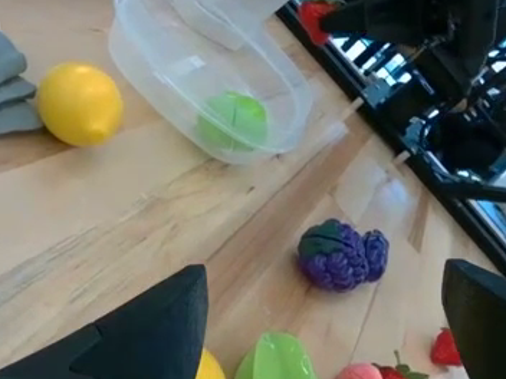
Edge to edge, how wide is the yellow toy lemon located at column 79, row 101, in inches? 1.7 in or so.
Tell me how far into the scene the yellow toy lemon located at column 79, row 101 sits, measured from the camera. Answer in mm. Around 240 mm.
